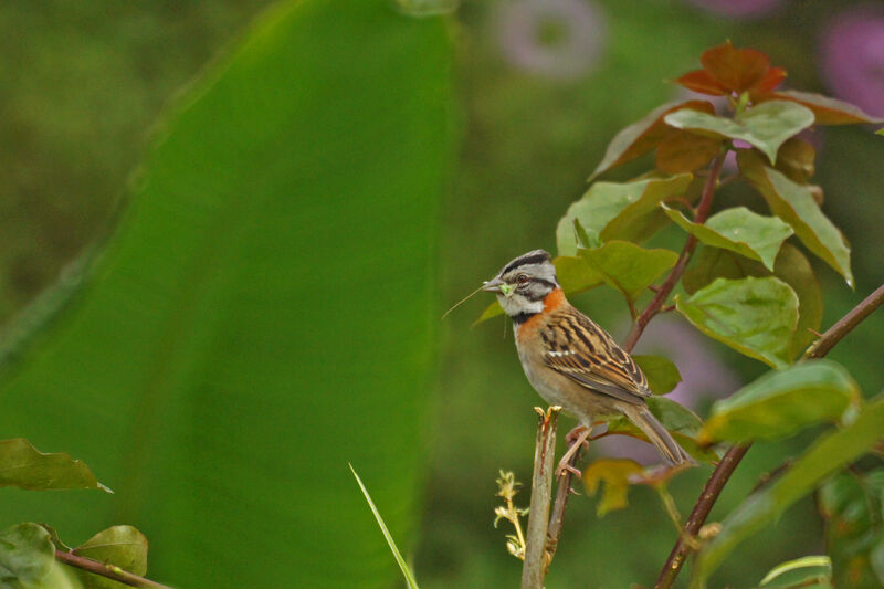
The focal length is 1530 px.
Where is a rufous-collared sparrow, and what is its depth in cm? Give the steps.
Position in the image: (575, 356)
Edge pixels: (502, 270), (676, 464)
Size in the image = √((676 − 502)² + (464 − 270)²) = 261 px
Real size ≈ 15.8 cm
Distance from the camera = focal length × real size / size in the image = 1530 × 15.8 / 261 = 92.6 cm
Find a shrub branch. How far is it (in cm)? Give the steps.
Position in the image: (683, 258)
Edge pixels: (630, 350), (725, 151)
Size in the image = √((725 − 630)² + (350 − 151)²) = 221 px
Real size ≈ 10.7 cm
Distance from the camera = focal length × real size / size in the image = 1530 × 10.7 / 221 = 74.1 cm
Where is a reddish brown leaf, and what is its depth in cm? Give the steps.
Position in the image: (644, 135)
Edge pixels: (589, 177), (705, 101)
Size in the image = √((705 − 589)² + (177 − 101)²) = 139 px
Real size ≈ 7.1 cm
Distance from the camera = focal length × real size / size in the image = 1530 × 7.1 / 139 = 78.2 cm
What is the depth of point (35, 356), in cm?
68.0
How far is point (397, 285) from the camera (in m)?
0.740
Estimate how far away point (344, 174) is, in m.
0.723
